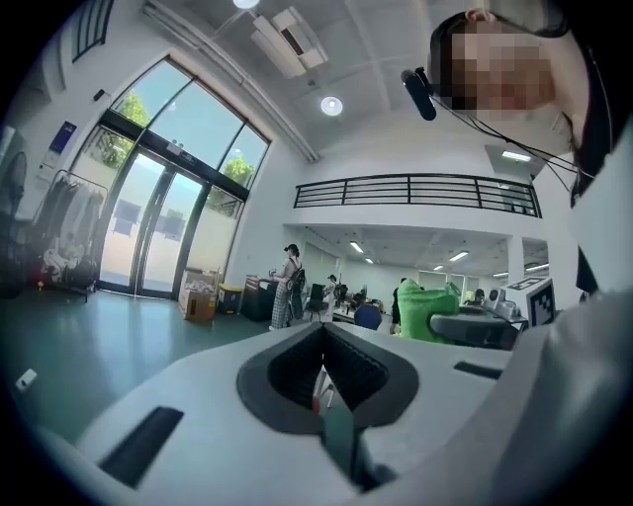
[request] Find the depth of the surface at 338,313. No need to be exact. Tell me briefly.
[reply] Close to 9 ft.
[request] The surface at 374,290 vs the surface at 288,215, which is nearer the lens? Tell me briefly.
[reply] The surface at 288,215, by the look of it.
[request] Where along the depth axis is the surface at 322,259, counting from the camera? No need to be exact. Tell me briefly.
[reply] Approximately 21 ft.
